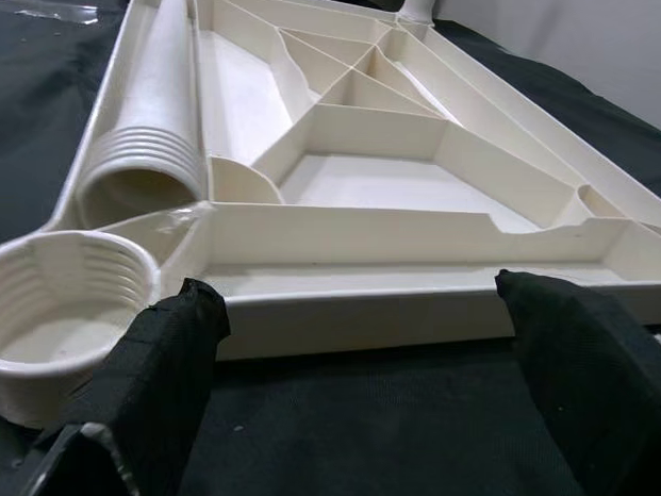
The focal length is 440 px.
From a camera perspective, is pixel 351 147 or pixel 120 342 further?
pixel 351 147

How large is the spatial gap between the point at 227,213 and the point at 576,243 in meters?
0.19

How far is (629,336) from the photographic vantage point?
67 mm

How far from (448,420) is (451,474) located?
0.062 feet

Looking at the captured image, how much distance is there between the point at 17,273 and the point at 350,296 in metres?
0.10

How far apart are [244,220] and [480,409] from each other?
0.12 m

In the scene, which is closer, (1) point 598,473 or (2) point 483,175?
(1) point 598,473

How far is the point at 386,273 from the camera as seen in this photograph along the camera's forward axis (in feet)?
0.68

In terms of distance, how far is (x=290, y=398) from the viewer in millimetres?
150

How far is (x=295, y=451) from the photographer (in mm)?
136

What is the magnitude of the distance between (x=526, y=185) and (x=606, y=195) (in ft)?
0.15

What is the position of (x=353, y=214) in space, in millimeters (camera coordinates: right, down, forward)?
(10, -14, 186)

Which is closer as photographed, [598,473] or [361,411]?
[598,473]

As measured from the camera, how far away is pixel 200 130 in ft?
0.73

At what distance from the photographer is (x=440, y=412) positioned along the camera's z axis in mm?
159

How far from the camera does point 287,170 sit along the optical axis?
0.26 m

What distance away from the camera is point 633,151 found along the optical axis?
0.46 metres

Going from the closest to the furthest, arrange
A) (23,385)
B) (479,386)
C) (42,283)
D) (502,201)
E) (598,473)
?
1. (598,473)
2. (23,385)
3. (42,283)
4. (479,386)
5. (502,201)

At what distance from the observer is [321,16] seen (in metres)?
0.47

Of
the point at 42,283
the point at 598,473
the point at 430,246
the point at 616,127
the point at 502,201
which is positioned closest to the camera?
the point at 598,473

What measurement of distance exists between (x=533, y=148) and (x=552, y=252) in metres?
0.11

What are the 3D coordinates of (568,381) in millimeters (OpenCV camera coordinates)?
(42, 24, 77)

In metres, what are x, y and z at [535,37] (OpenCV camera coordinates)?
(0.338, -0.345, 0.714)
